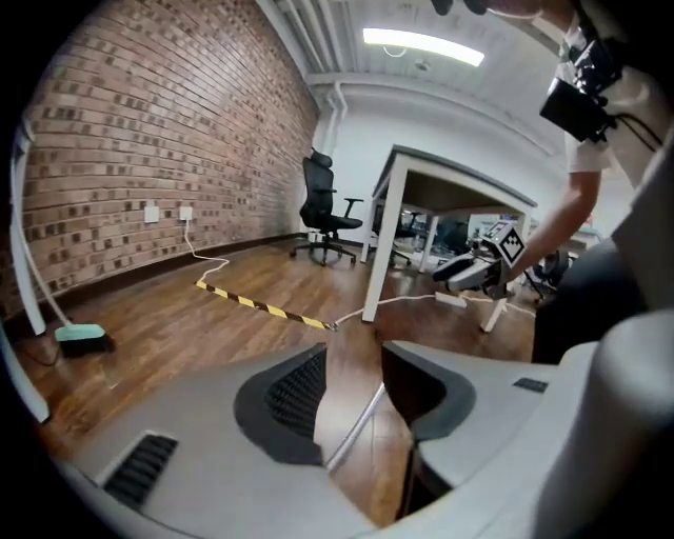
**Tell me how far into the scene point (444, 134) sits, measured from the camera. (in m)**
1.89

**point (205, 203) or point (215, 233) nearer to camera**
point (205, 203)

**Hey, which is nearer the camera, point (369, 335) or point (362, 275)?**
point (369, 335)

